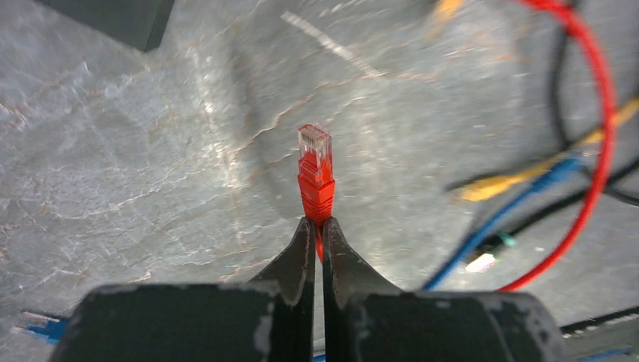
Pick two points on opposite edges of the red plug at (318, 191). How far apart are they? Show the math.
Physical size ≈ 1.4 cm
Opposite edges: (301, 193), (334, 190)
Size in the image = √((334 - 301)² + (193 - 190)²) = 33 px
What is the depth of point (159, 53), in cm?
16.2
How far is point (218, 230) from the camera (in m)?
0.21
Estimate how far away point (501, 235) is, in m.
0.27
